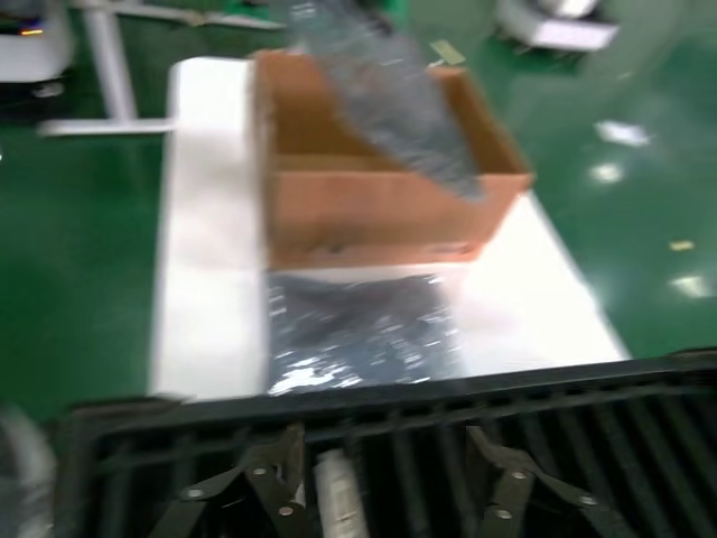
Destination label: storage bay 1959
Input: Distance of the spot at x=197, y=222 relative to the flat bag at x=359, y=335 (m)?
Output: 0.27 m
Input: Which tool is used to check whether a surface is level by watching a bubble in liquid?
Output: A spirit level
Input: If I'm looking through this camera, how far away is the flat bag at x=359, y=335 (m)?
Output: 0.51 m
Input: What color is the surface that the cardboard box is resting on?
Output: White
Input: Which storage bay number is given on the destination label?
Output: 1959
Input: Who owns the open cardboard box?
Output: Can't tell from the photo
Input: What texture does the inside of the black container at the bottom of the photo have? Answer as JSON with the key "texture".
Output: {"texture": "ribbed"}
